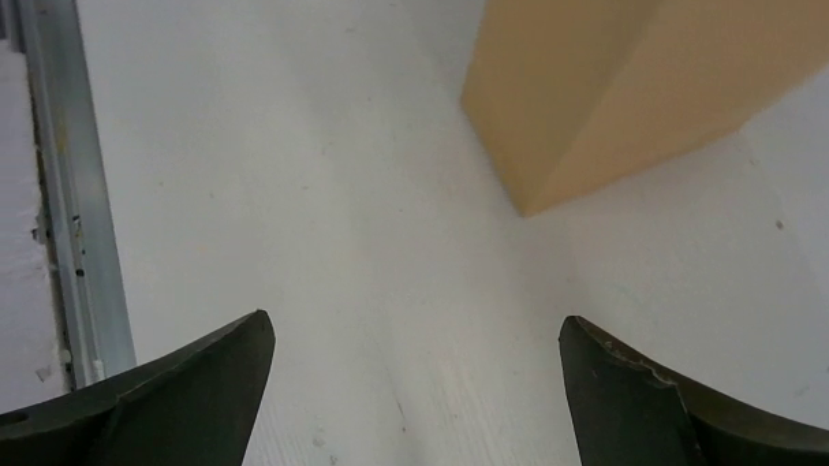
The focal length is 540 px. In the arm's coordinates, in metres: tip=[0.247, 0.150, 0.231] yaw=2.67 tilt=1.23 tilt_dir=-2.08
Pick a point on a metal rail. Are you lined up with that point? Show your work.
Metal rail: at (55, 138)
Spot straight below the gripper: (393, 402)
Offset right in the image ≈ -0.255 m
Offset up in the image ≈ 0.184 m
Image right, in the arm's axes = (cos(yaw), sin(yaw)) = (cos(2.67), sin(2.67)) = (-0.891, 0.454)
Image up, in the arm's axes = (-sin(yaw), cos(yaw)) = (-0.454, -0.891)
Move = offset right * image right + offset up * image up = -0.255 * (-0.891, 0.454) + 0.184 * (-0.454, -0.891) = (0.144, -0.280) m
Target = tip + move = (0.247, 0.150) + (0.144, -0.280) = (0.391, -0.130) m
Length of the move = sqrt(0.144^2 + (-0.280)^2) = 0.315 m
Lined up (within 0.02 m)? 0.315 >= 0.02, so no
